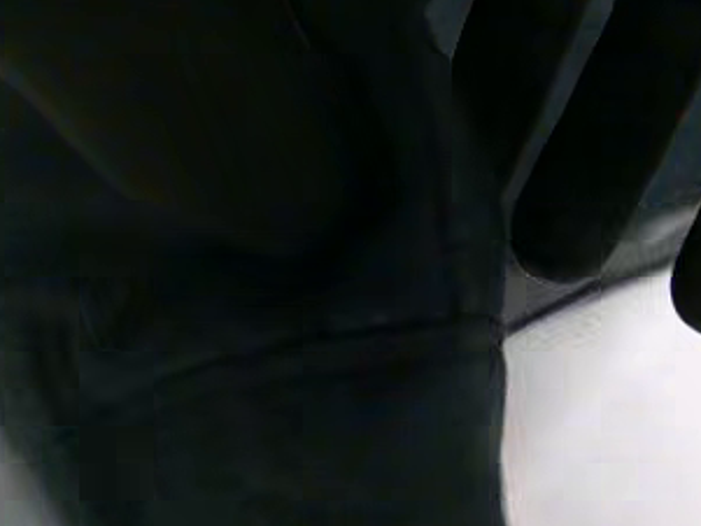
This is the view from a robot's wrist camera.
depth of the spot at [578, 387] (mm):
247
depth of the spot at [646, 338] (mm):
266
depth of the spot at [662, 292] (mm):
278
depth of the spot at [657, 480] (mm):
245
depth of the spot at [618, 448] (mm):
244
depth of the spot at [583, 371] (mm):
250
